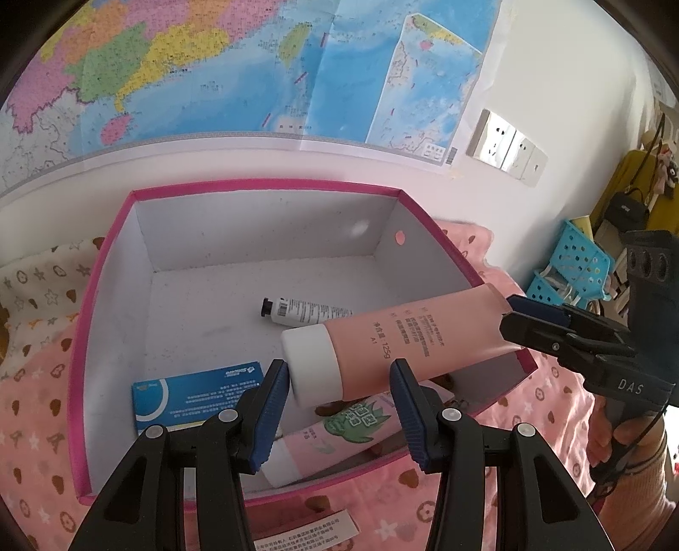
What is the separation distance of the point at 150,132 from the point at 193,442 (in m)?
0.262

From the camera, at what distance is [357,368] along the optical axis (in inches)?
4.72

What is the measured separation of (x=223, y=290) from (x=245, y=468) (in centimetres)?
22.4

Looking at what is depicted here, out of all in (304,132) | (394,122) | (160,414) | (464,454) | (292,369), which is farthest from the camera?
(394,122)

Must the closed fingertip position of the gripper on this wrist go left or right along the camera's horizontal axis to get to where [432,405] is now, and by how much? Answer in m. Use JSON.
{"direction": "right", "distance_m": 0.032}

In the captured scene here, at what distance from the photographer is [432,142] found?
0.938ft

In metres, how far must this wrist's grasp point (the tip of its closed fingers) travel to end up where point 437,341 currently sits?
0.055

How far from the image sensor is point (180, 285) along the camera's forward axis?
241 mm

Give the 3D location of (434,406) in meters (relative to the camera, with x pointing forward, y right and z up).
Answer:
(0.081, 0.032, -0.037)

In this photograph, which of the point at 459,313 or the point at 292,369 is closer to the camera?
the point at 292,369

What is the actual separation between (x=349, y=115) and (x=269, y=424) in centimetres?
28.4

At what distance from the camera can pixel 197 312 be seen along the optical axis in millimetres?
229

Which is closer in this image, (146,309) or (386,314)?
(386,314)

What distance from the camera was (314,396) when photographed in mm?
115

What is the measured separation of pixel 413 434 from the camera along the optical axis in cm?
7.7

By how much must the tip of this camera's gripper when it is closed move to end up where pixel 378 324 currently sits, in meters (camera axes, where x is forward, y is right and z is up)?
(0.004, 0.020, 0.021)

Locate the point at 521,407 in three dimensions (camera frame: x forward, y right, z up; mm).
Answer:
(247, 224, -135)

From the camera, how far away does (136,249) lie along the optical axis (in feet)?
0.616

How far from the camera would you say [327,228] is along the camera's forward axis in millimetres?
292

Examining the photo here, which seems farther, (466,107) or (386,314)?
(466,107)

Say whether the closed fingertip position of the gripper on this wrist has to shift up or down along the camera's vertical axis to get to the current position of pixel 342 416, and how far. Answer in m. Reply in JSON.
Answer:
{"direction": "down", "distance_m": 0.048}

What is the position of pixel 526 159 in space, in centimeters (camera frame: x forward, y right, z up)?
(34.8, 35.2, 26.3)

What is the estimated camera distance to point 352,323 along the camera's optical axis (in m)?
0.133

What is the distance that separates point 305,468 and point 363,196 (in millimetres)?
261

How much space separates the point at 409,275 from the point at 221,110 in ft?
0.880

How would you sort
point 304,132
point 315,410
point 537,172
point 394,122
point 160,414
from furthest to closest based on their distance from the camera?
point 537,172 > point 394,122 > point 304,132 > point 315,410 > point 160,414

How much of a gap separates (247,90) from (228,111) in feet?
0.088
